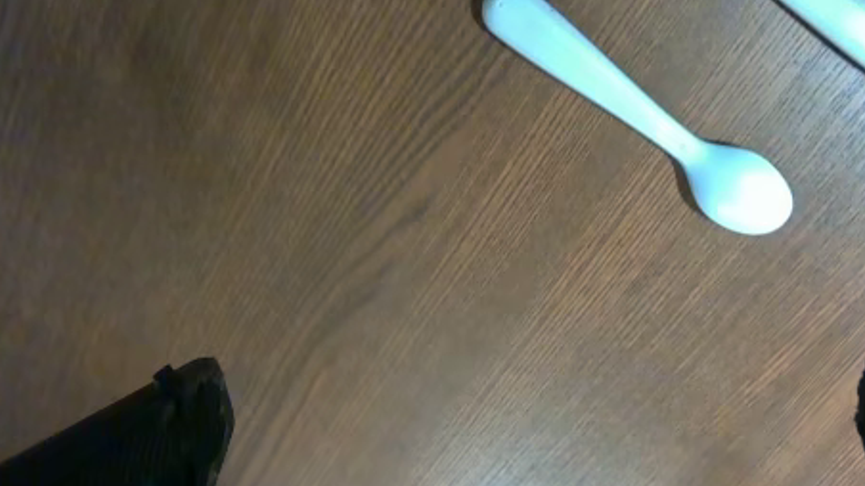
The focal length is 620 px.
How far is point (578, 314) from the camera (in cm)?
29.1
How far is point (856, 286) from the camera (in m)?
0.285
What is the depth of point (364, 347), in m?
0.298
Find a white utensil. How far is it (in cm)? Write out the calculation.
Location: (739, 188)
Edges: (482, 4), (783, 221)
Size in the image = sqrt((783 - 482)**2 + (221 - 4)**2) = 371 px
True size ~ 15.5 cm
Distance = focal length * true size / size in the image = 620 * 15.5 / 371 = 25.9 cm
